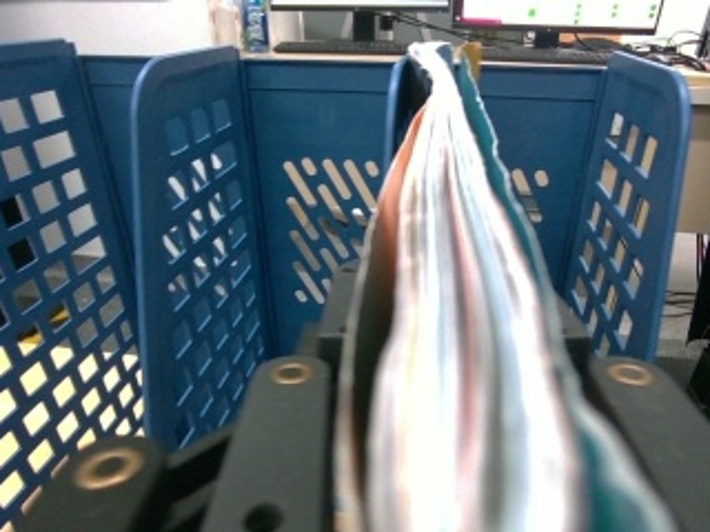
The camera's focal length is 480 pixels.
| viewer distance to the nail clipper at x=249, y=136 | nail clipper not visible |
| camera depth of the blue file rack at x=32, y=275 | 0.227 meters |
